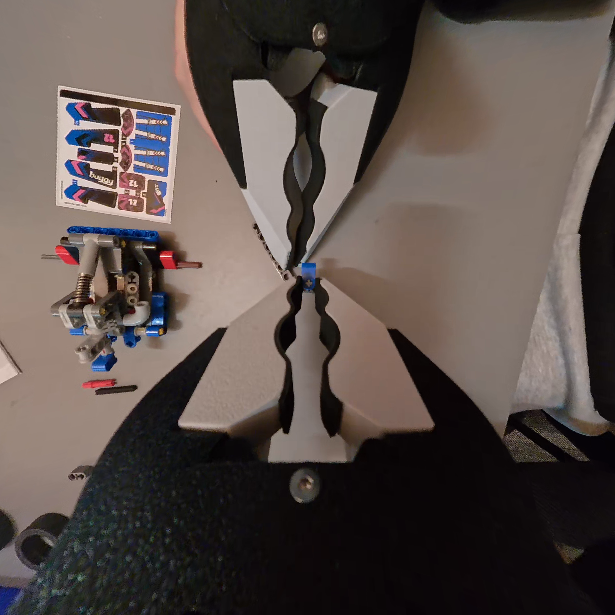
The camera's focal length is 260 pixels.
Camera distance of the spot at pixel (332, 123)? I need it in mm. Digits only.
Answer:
119
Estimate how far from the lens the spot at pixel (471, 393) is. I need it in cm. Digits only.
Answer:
20.0
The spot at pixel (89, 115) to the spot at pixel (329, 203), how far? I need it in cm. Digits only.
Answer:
18.3
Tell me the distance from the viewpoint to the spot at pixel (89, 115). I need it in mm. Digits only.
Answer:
179
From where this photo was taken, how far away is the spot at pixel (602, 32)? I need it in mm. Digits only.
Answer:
163
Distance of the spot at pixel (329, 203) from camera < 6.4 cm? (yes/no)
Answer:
No.
